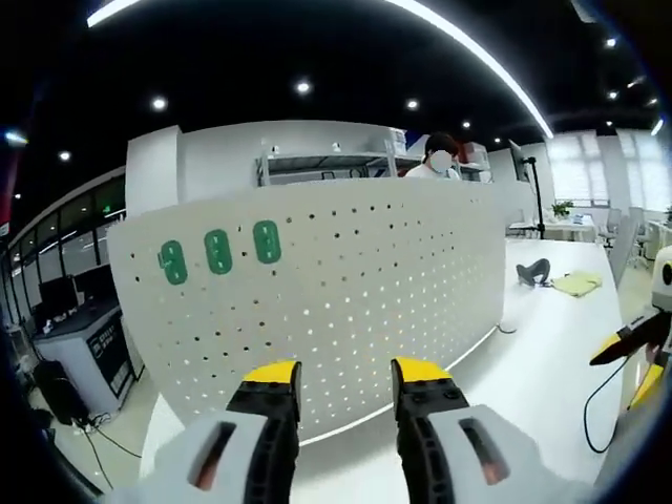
Operator: Which is the far one, the pegboard seen at x=320, y=257 or the spot at x=419, y=390?
Robot: pegboard seen at x=320, y=257
Operator: The spot at x=377, y=143 and the spot at x=521, y=198: which of them is farther from the lens?
Robot: spot at x=521, y=198
Operator: How far would I have to move to get from the spot at x=377, y=143 to the pegboard seen at x=320, y=257 in a straight line? In m, please. Round it. Just the number.
Robot: 3.1
